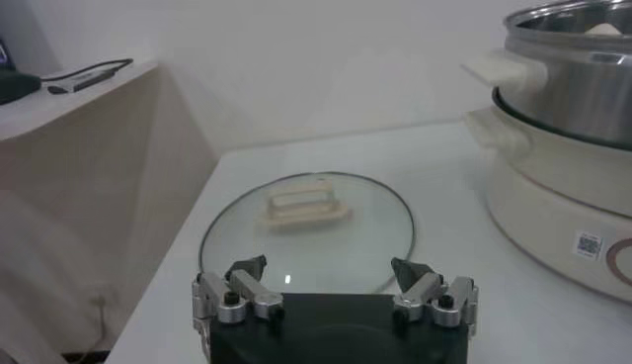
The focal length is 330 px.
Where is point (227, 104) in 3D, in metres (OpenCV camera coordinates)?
(-0.179, -0.156, 0.644)

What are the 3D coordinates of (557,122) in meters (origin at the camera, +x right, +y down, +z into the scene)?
(0.191, -0.049, 0.256)

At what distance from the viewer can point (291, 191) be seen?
404mm

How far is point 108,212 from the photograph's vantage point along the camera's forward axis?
2.572 ft

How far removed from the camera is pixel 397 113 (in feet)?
2.098

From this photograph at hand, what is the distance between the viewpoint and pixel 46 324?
3.352 ft

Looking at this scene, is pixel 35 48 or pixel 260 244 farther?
pixel 35 48

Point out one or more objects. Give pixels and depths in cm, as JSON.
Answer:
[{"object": "cover", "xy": [306, 232], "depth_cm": 42.5}]

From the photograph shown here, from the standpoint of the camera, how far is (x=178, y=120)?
2.179 ft

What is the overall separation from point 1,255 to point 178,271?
0.825 meters

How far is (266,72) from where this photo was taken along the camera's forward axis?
61.2 cm

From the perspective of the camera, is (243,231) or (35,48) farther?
(35,48)

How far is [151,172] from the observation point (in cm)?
72.6

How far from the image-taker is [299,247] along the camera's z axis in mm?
405

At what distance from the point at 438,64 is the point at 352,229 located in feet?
1.222

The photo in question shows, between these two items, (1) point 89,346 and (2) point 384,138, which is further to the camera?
(1) point 89,346

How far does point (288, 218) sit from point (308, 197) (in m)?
0.035

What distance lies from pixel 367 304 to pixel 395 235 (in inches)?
9.99
